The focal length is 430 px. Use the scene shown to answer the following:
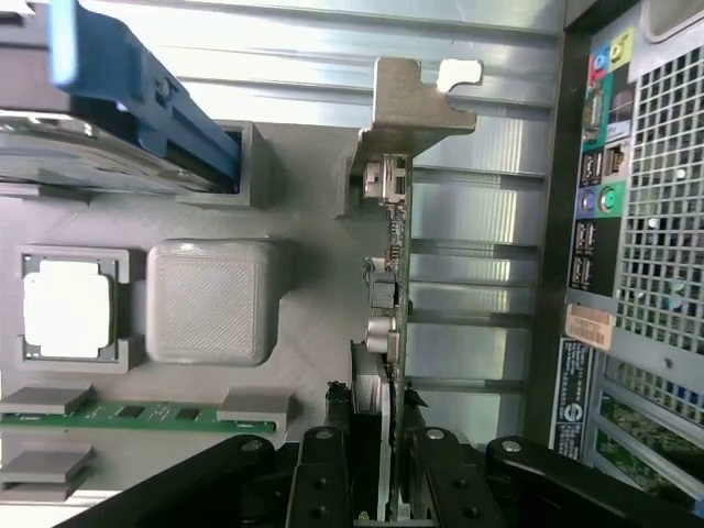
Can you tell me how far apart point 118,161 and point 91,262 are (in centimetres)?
12.1

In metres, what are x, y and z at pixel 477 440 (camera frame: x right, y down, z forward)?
(0.075, 0.101, 0.254)

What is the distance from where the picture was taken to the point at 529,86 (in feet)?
0.781

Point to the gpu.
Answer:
[392,275]

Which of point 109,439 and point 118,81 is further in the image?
point 109,439

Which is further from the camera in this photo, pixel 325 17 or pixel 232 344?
pixel 325 17

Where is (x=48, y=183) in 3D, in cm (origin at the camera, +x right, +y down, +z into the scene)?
(-13.7, -3.9, 19.4)

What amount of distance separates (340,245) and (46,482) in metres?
0.193

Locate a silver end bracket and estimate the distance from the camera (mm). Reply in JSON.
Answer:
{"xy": [413, 103], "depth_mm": 96}

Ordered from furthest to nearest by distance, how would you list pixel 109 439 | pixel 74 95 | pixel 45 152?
pixel 109 439, pixel 45 152, pixel 74 95

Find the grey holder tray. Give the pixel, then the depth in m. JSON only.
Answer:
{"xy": [309, 197], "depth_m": 0.233}

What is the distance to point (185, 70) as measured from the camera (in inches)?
9.13

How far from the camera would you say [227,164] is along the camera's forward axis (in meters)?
0.176

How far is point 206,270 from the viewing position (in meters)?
0.095

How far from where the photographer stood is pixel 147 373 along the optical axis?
0.236m

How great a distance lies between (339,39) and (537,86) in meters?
0.112

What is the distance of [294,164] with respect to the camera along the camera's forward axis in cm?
23.1

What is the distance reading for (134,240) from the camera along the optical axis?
0.230m

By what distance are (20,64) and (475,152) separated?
20.8cm

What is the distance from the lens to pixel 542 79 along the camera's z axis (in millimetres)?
238
